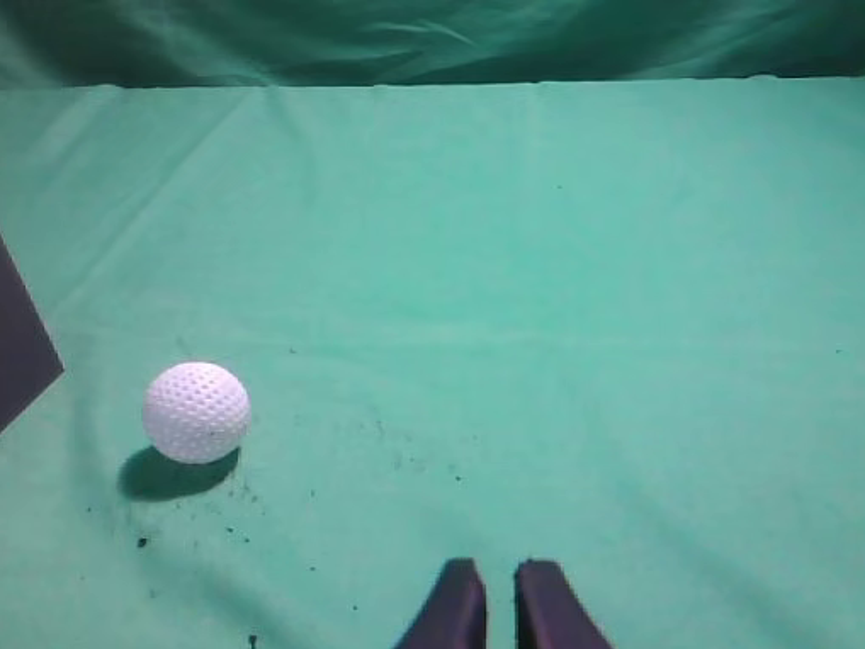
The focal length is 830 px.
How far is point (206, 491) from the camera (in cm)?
32.3
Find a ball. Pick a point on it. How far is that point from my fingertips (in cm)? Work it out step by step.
Where the fingertips would meet: at (491, 552), depth ≈ 12.1 cm
Ball: at (196, 411), depth ≈ 31.2 cm
Ahead = object depth - fingertip depth = 31.2 - 12.1 = 19.1 cm
Right of the fingertips ≈ -11.2 cm
Down from the fingertips ≈ -1.2 cm
Total distance = sqrt(ahead^2 + right^2 + down^2) = sqrt(19.1^2 + (-11.2)^2 + (-1.2)^2) = 22.2 cm
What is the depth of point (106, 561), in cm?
29.8
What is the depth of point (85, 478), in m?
0.33
